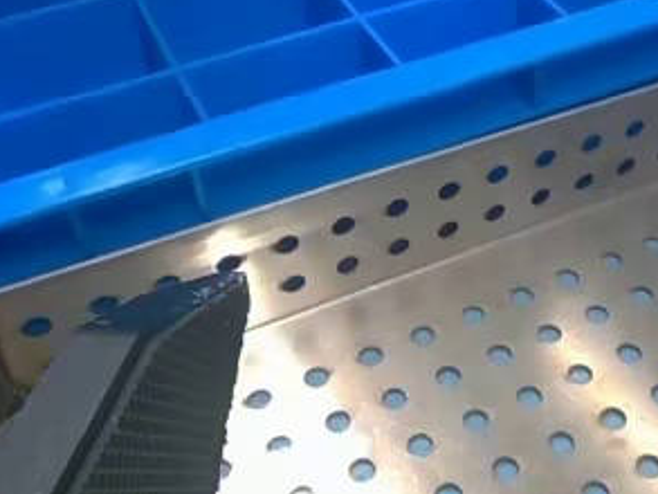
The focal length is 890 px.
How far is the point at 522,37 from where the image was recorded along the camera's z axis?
0.245 m

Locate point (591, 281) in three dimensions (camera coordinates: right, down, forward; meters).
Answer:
(0.076, 0.010, 0.251)

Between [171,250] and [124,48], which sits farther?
[124,48]

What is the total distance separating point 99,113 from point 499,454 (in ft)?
0.500

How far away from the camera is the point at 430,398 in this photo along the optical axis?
0.755 feet

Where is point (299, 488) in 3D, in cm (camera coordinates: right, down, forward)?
(-0.6, 5.7, 21.7)

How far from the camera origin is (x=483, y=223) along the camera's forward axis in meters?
0.257

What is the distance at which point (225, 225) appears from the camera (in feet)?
0.730

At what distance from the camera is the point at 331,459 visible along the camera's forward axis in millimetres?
221

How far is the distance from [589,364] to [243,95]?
13.7 cm

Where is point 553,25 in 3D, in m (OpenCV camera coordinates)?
(0.064, -0.064, 0.247)

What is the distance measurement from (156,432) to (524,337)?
0.177 meters

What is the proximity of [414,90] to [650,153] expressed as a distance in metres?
0.086

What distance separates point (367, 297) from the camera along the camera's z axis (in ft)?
0.831

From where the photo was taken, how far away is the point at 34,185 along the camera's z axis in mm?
217

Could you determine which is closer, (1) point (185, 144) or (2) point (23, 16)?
(1) point (185, 144)

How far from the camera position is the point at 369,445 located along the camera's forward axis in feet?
0.730

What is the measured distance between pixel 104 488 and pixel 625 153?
0.225 metres

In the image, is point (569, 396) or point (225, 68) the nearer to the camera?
point (569, 396)

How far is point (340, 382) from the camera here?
0.236m

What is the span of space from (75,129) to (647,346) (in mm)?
177
